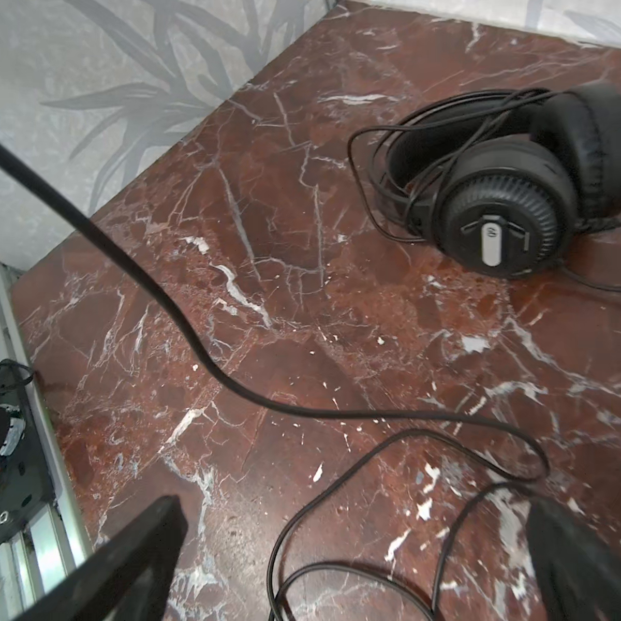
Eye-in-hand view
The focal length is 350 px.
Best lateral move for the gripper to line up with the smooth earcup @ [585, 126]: right.
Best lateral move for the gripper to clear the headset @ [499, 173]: left.
